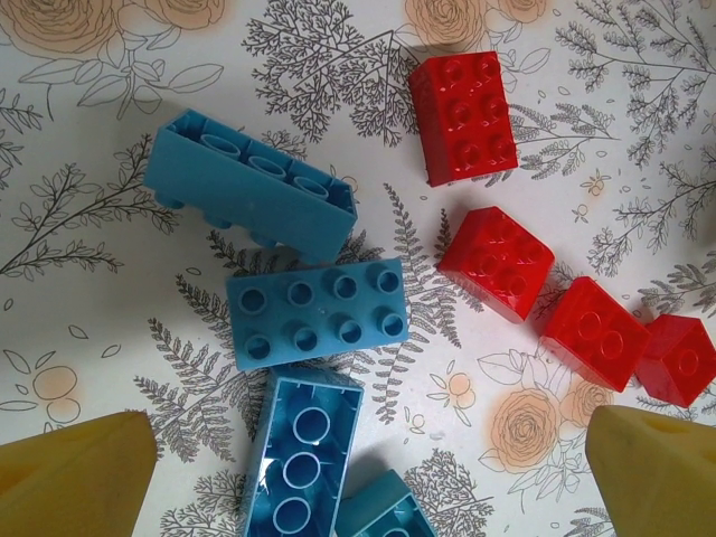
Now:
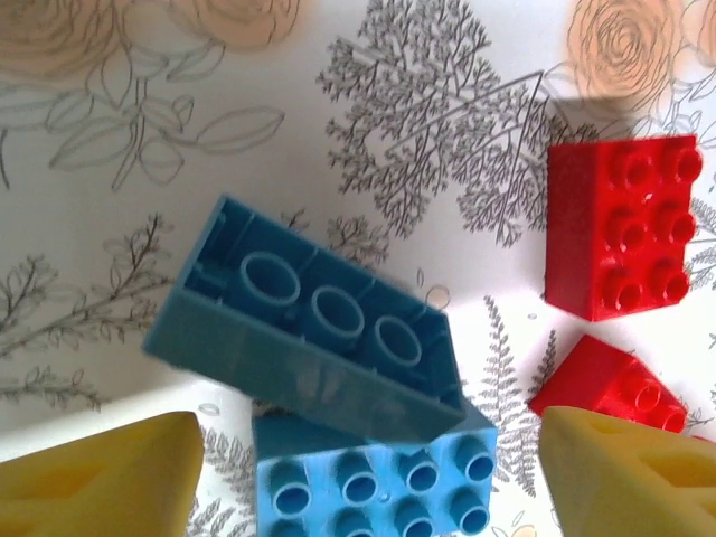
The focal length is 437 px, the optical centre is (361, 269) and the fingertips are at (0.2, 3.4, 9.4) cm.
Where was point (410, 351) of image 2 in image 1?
[320, 191]
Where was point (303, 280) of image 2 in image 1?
[242, 151]
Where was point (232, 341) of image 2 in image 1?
[201, 162]
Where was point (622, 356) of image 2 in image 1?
[487, 210]
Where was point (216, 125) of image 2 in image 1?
[180, 76]
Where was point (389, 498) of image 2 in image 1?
[326, 313]
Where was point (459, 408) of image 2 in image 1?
[352, 213]
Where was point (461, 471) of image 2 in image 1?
[376, 288]
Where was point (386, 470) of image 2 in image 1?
[320, 288]
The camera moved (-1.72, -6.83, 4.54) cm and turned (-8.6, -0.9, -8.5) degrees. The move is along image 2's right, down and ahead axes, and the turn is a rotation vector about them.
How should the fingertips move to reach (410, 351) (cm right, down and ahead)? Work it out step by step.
Match in image 1: (320, 191)
Lens distortion: small
Corrected for the turn = (320, 191) rotated by (8.6, 0.9, 8.5) degrees = (343, 116)
Disparity in y = 116 − 351 = -235 px
Pixels from centre = 116 − 269 = -153 px
Depth = (focal length × move down − pixels from centre × move ahead) / disparity = (437 × (-6.83) − (-153) × 4.54) / (-235) = (-2984.71 − (-694.62)) / (-235) = -2290.09 / (-235) = 9.7 cm
Right of the camera = (x − centre x) × depth / focal length = (410 − 361) × 9.7 / 437 = 1.1 cm
Down from the camera = (y − centre y) × depth / focal length = (351 − 269) × 9.7 / 437 = 1.8 cm
Offset = (right, down, depth) − fingertips = (1.1, 1.8, 9.7) − (0.2, 3.4, 9.4) = (0.9, -1.6, 0.3) cm
Between the fingers? maybe
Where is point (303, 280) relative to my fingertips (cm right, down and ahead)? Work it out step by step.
Match in image 1: (242, 151)
Lens distortion: small
Corrected for the turn = (242, 151) rotated by (8.6, 0.9, 8.5) degrees = (267, 61)
Disparity in y = 61 − 280 = -219 px
Pixels from centre = 61 − 269 = -208 px
Depth = (focal length × move down − pixels from centre × move ahead) / disparity = (437 × (-6.83) − (-208) × 4.54) / (-219) = (-2984.71 − (-944.32)) / (-219) = -2040.39 / (-219) = 9.3 cm
Right of the camera = (x − centre x) × depth / focal length = (303 − 361) × 9.3 / 437 = -1.2 cm
Down from the camera = (y − centre y) × depth / focal length = (280 − 269) × 9.3 / 437 = 0.2 cm
Offset = (right, down, depth) − fingertips = (-1.2, 0.2, 9.3) − (0.2, 3.4, 9.4) = (-1.4, -3.2, -0.1) cm
Between the fingers? no
